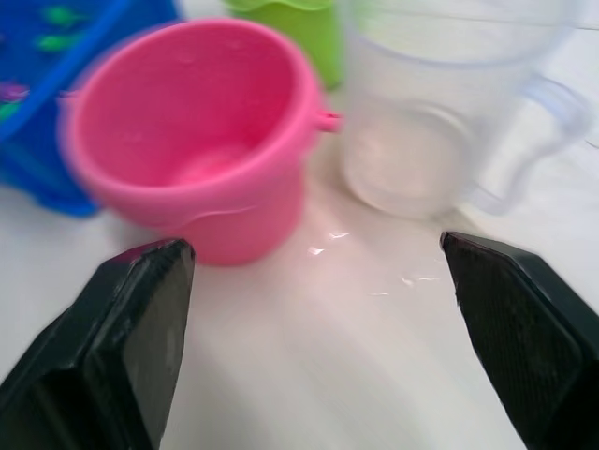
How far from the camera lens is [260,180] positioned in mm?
144

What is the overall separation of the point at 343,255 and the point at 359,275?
15 millimetres

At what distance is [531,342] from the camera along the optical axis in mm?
64

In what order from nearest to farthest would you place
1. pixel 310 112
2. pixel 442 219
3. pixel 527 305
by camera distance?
1. pixel 527 305
2. pixel 310 112
3. pixel 442 219

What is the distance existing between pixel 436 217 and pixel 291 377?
0.121m

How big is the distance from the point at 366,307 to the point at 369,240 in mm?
41

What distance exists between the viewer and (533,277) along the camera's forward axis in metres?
0.065

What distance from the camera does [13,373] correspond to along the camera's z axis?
5.6cm

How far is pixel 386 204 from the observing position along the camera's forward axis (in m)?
0.206

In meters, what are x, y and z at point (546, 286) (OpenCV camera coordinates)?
(0.043, 0.011, 0.063)

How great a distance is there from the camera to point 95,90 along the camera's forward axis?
0.541 ft

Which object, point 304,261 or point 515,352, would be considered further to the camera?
point 304,261

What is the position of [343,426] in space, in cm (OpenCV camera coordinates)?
(2.0, 9.7, 17.3)

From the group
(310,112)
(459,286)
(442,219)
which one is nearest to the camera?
(459,286)

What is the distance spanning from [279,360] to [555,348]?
6.02 inches

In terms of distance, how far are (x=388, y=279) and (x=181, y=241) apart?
14.0 centimetres

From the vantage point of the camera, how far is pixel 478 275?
0.080 metres

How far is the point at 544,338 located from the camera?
6.0cm

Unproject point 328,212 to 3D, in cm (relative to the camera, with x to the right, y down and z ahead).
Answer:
(1.7, -0.6, 23.0)

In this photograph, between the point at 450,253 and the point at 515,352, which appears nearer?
the point at 515,352

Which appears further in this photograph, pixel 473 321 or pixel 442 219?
pixel 442 219

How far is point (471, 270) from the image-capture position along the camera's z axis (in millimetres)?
84
